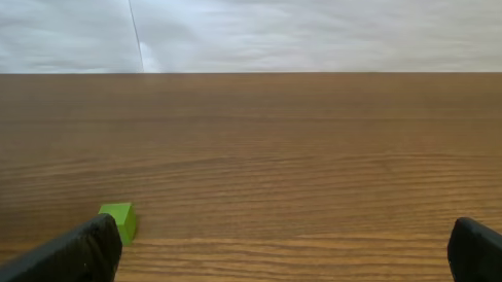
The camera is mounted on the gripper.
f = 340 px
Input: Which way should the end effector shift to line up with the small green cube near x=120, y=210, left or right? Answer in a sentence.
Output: In this image, the small green cube near x=120, y=210 sits on the gripper's left.
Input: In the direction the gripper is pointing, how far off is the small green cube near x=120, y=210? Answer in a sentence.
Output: The forward distance from the fingertips along the gripper's pointing direction to the small green cube near x=120, y=210 is 15.6 cm.
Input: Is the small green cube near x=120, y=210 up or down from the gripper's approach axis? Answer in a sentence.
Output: In gripper coordinates, the vertical direction toward the small green cube near x=120, y=210 is down.
